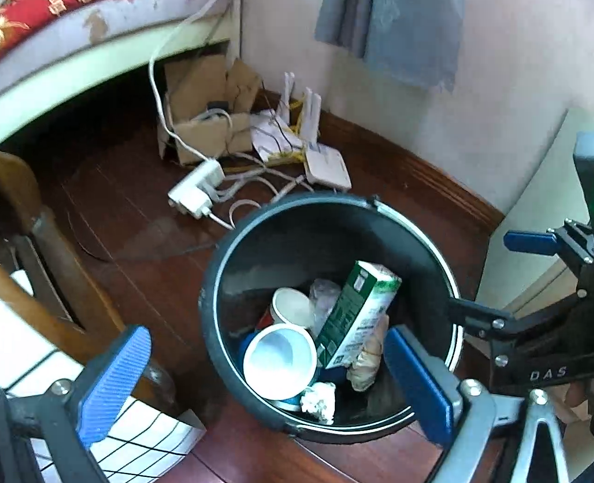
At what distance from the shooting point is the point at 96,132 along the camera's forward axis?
30.50 inches

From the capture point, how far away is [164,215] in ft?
1.909

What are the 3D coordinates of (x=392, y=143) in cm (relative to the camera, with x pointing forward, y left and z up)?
(72.8, -26.9, 27.0)

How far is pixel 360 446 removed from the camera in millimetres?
354

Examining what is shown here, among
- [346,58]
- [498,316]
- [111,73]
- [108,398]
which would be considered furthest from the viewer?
[346,58]

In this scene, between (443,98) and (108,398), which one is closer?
(108,398)

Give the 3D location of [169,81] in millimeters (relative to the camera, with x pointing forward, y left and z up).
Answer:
(708, 374, 497)

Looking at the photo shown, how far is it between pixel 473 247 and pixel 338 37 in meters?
0.586

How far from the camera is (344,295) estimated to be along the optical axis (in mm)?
318

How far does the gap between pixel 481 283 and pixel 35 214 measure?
0.998 meters

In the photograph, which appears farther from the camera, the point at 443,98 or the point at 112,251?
the point at 443,98

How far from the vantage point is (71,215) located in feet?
1.794

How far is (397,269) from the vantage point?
1.077 ft

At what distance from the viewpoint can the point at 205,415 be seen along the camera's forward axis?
1.173 ft

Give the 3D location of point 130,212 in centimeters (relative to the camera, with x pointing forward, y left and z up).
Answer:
(57.5, 38.4, 7.0)

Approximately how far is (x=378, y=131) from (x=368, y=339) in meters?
0.604

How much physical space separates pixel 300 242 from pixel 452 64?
0.425 meters

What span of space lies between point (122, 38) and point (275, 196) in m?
0.551

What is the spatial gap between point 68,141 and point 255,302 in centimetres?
96.1

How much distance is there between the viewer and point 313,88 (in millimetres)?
768

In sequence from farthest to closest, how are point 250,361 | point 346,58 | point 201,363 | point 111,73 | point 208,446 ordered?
point 346,58, point 111,73, point 201,363, point 208,446, point 250,361

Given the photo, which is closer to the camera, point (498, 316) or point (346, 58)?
point (498, 316)

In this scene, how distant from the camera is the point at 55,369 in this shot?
0.081 m
